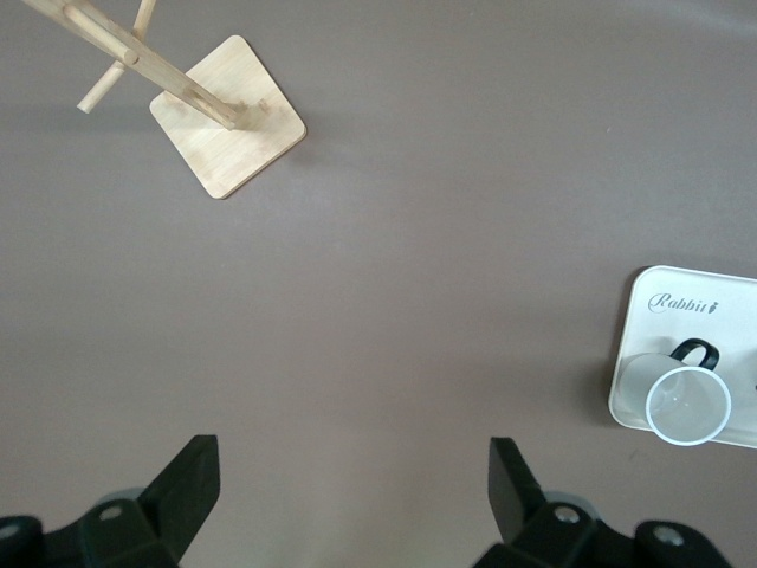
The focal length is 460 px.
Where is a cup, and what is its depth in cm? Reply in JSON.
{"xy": [681, 399], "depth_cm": 60.6}
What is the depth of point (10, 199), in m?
0.657
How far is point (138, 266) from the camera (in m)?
0.654
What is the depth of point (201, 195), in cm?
63.8
